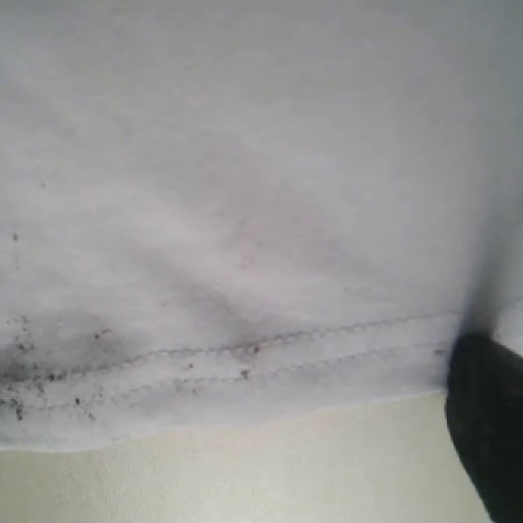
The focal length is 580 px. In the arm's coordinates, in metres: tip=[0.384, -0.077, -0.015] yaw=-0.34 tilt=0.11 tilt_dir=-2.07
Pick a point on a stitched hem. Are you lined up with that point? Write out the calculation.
Stitched hem: pixel (234, 350)
Where the gripper would land: (227, 378)
Error right in the picture: about 0.001 m
Error up in the picture: about 0.005 m
Picture right, in the arm's axes = (cos(yaw), sin(yaw)) = (cos(-0.34), sin(-0.34)) = (0.943, -0.333)
Picture up, in the arm's axes = (-sin(yaw), cos(yaw)) = (0.333, 0.943)
Move = error right * picture right + error up * picture up = 0.001 * (0.943, -0.333) + 0.005 * (0.333, 0.943) = (0.003, 0.004) m
Target = tip + move = (0.384, -0.077) + (0.003, 0.004) = (0.387, -0.073) m
Distance to move = sqrt(0.003^2 + 0.004^2) = 0.005 m
Lined up (within 0.02 m)? 0.005 < 0.02, so yes
